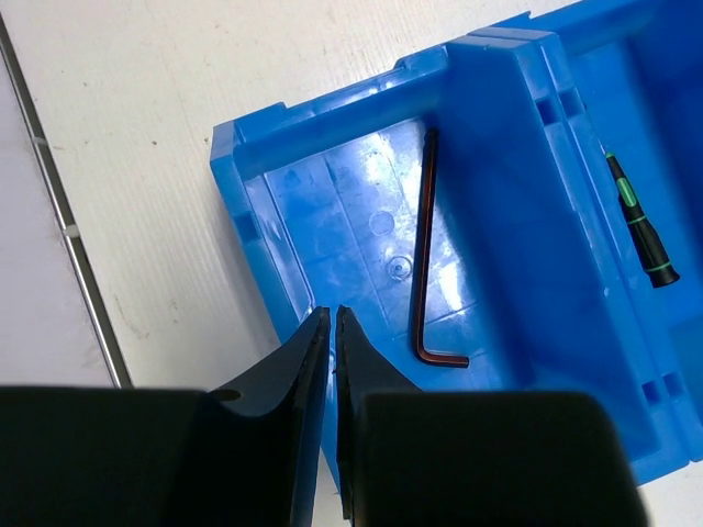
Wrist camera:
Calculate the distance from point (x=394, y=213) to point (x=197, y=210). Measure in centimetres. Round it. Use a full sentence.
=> The distance of point (x=394, y=213) from point (x=197, y=210) is about 13 centimetres.
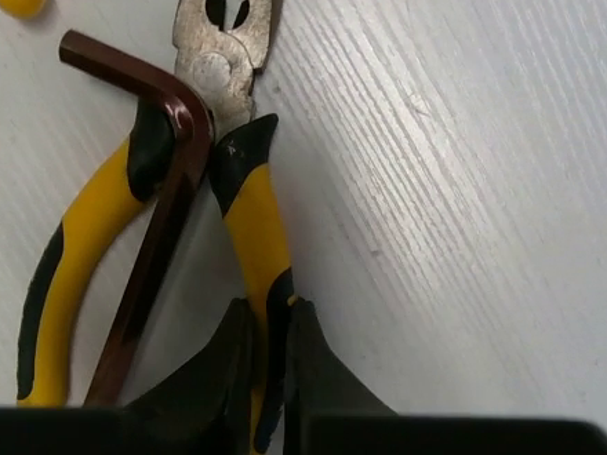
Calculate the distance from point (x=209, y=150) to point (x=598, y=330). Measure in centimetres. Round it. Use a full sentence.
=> The distance of point (x=209, y=150) from point (x=598, y=330) is about 12 centimetres.
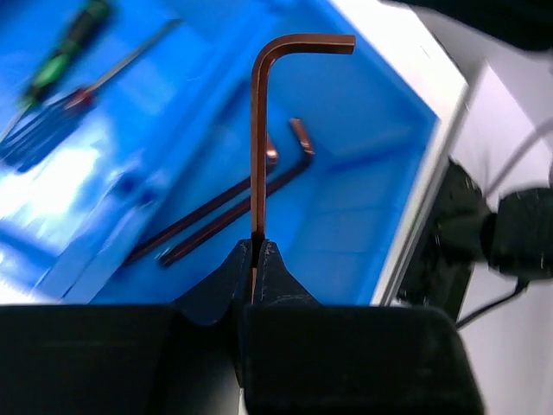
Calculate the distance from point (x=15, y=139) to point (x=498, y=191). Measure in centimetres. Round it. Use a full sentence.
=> The distance of point (x=15, y=139) from point (x=498, y=191) is about 57 centimetres.
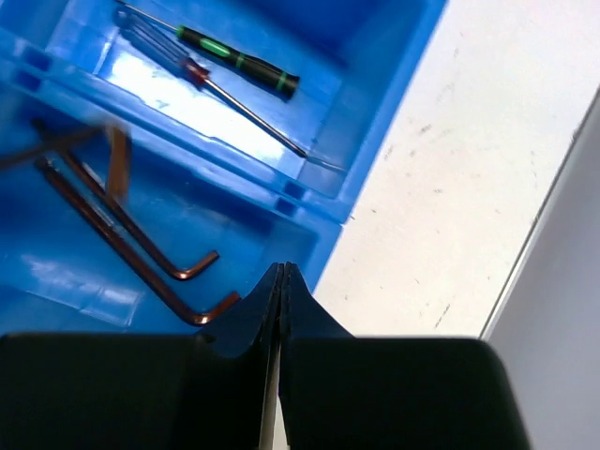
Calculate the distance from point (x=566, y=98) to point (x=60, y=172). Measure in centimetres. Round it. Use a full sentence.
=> The distance of point (x=566, y=98) from point (x=60, y=172) is about 49 centimetres.
